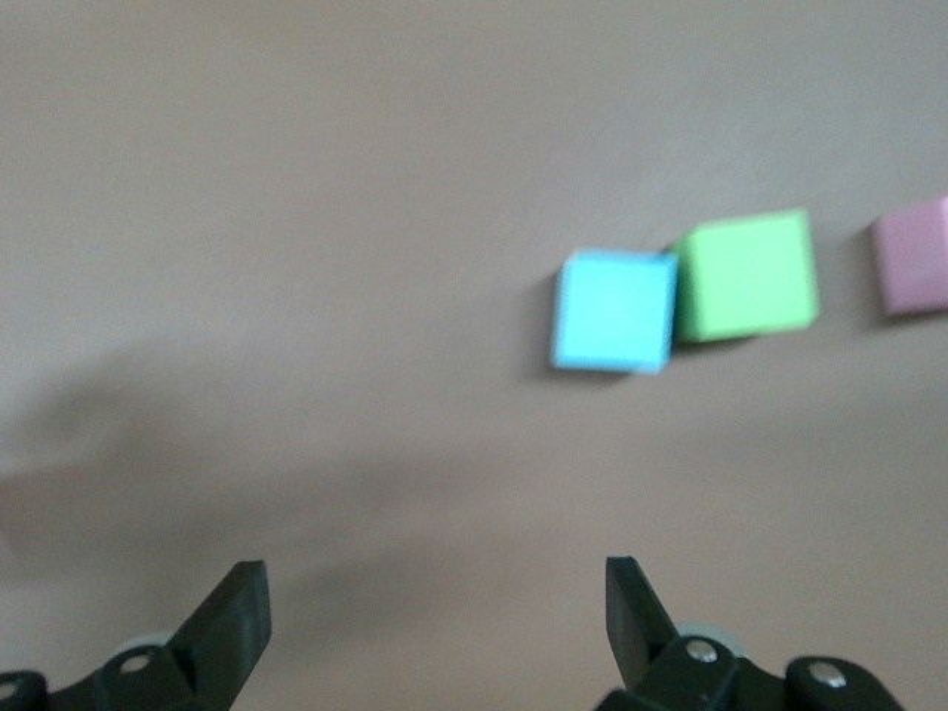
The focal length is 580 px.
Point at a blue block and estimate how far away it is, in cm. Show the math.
Position in the image: (613, 317)
Edge pixels: (556, 308), (673, 314)
Span in the image = √((673 − 556)² + (314 − 308)²) = 117 px
Actual span ≈ 6.3 cm
Depth = focal length × actual span ÷ span in the image = 580 × 6.3 ÷ 117 = 31.2 cm
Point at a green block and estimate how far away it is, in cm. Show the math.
Position in the image: (745, 267)
Edge pixels: (734, 220), (749, 336)
Span in the image = √((749 − 734)² + (336 − 220)²) = 117 px
Actual span ≈ 6.4 cm
Depth = focal length × actual span ÷ span in the image = 580 × 6.4 ÷ 117 = 31.7 cm
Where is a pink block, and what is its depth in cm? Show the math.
Position in the image: (910, 237)
Edge pixels: (909, 208), (909, 311)
Span in the image = 311 − 208 = 103 px
Actual span ≈ 6.2 cm
Depth = focal length × actual span ÷ span in the image = 580 × 6.2 ÷ 103 = 34.9 cm
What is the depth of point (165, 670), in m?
0.101
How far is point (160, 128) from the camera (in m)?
0.394
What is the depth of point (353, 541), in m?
0.389
